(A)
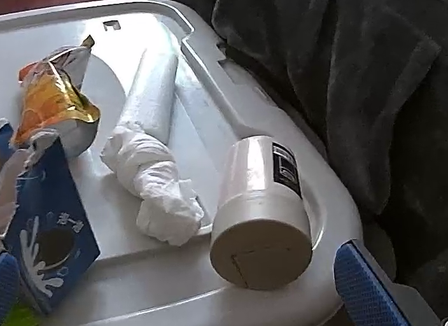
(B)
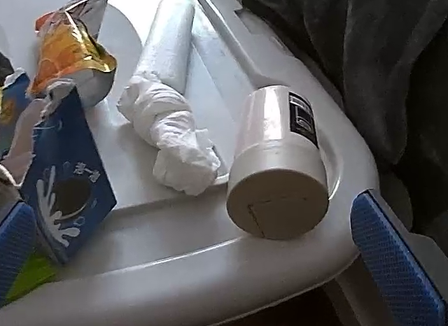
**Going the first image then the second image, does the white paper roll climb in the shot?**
yes

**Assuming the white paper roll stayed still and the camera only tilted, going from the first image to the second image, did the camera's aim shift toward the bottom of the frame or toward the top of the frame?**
toward the bottom of the frame

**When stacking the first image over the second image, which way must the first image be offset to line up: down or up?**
up

